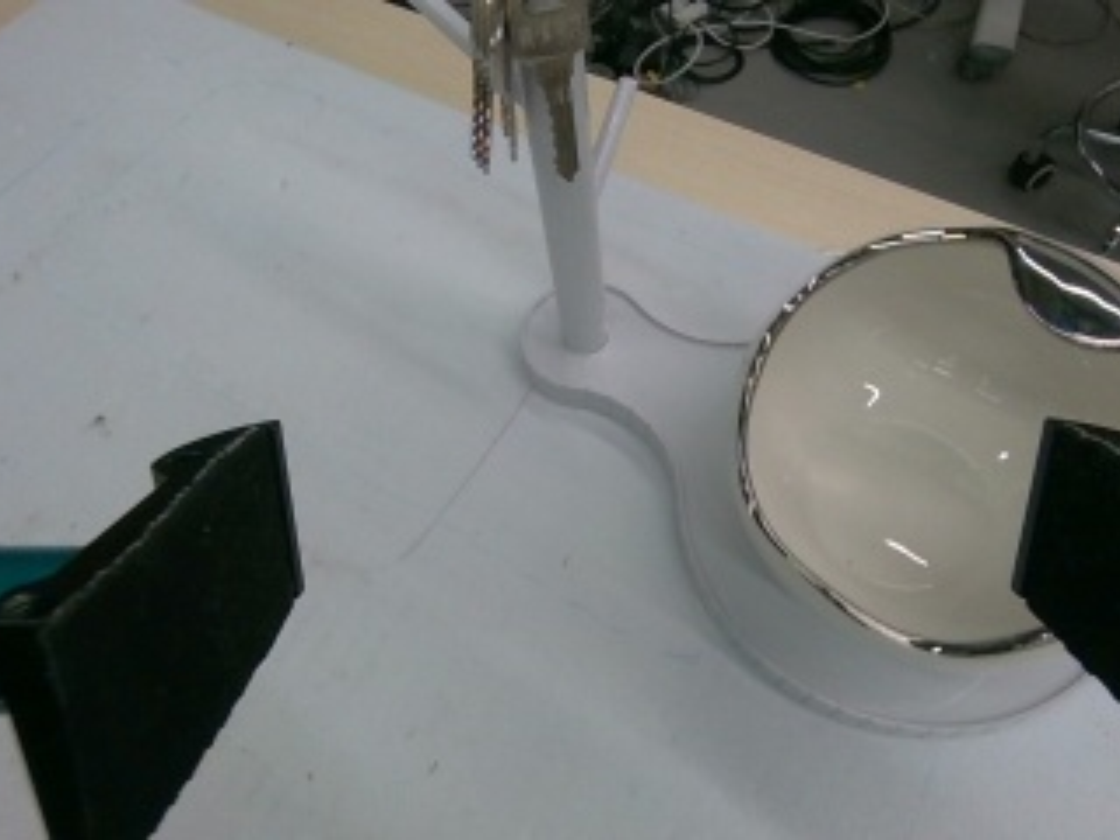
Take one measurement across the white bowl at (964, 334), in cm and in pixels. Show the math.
True size ≈ 15.8 cm
Opposite edges: (800, 684), (1080, 260)
Size in pixels = sqrt((1080 - 800)^2 + (684 - 260)^2) = 508 px
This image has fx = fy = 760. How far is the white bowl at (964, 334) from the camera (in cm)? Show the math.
Distance = focal length * true size / size in pixels = 760 * 15.8 / 508 = 23.6 cm
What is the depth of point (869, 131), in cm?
129.1
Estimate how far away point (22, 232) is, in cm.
41.3
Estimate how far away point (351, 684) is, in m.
0.28
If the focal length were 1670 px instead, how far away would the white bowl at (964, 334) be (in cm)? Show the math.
Distance = focal length * true size / size in pixels = 1670 * 15.8 / 508 = 51.9 cm
